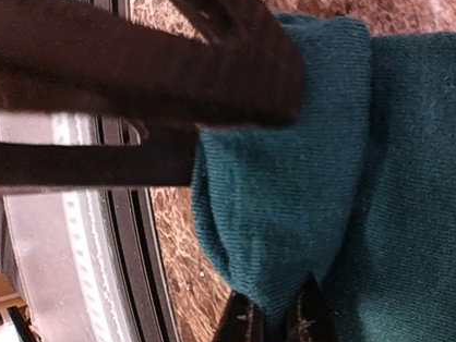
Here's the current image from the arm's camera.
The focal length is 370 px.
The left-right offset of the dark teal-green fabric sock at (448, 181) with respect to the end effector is 1.3 inches to the right.
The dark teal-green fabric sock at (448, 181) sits 2.6 inches from the camera.
